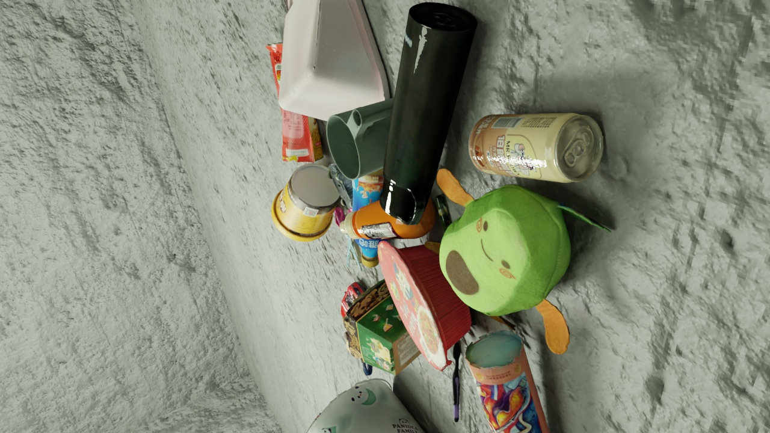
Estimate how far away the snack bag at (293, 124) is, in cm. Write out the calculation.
Endpoints: (281, 42), (299, 162)
Real span ≈ 21.4 cm
Span in pixels = √((299 − 281)² + (162 − 42)²) = 121 px
Focal length ≈ 550 px
Distance = focal length × real span ÷ span in pixels = 550 × 21.4 ÷ 121 = 97.3 cm
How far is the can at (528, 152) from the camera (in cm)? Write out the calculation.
Endpoints: (468, 148), (604, 148)
Real span ≈ 12.2 cm
Span in pixels = 604 − 468 = 136 px
Distance = focal length × real span ÷ span in pixels = 550 × 12.2 ÷ 136 = 49.3 cm
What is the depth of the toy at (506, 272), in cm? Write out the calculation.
Endpoints: (439, 169), (564, 352)
Real span ≈ 23.2 cm
Span in pixels = √((564 − 439)² + (352 − 169)²) = 222 px
Distance = focal length × real span ÷ span in pixels = 550 × 23.2 ÷ 222 = 57.5 cm
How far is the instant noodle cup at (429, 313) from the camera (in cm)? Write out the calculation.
Endpoints: (379, 242), (450, 363)
Real span ≈ 19.3 cm
Span in pixels = √((450 − 379)² + (363 − 242)²) = 140 px
Distance = focal length × real span ÷ span in pixels = 550 × 19.3 ÷ 140 = 75.8 cm
